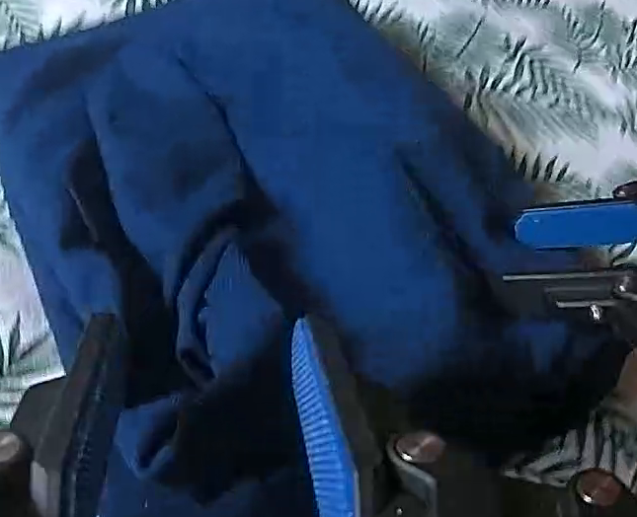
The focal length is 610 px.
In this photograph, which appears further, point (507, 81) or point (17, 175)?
point (507, 81)

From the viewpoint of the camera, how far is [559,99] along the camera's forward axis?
45.5cm

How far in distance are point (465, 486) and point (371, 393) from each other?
0.03 m

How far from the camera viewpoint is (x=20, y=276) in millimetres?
240

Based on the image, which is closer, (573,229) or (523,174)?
(573,229)

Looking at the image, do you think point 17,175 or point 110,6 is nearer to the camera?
point 17,175

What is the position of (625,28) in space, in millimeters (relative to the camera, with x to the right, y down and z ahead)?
(348, -234, 571)

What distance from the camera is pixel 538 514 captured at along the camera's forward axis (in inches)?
3.19

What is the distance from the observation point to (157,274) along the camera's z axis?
0.22 metres

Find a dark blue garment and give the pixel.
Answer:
(269, 192)

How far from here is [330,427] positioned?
9.8 cm

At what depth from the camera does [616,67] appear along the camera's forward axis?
0.52m

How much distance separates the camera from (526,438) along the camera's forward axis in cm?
24.6

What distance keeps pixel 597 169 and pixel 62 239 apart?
35.5 centimetres

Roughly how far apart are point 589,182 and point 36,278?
346mm

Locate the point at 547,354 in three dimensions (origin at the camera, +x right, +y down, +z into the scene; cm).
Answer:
(9.0, 3.9, 22.3)

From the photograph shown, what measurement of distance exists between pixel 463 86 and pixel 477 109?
27 millimetres

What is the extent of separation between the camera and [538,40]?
513mm
